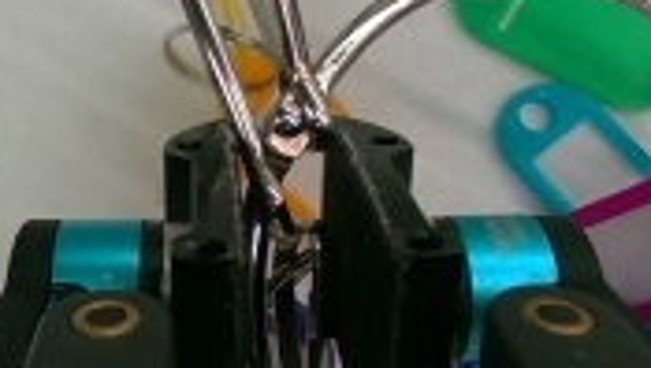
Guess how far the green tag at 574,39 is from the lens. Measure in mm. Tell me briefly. Maybe 171 mm.
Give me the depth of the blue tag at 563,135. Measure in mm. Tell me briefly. I'd estimate 167 mm.
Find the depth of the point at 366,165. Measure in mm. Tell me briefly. That's 97 mm.
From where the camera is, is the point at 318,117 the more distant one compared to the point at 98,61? no
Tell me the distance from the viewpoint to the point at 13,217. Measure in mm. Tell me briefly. About 153 mm from the camera.
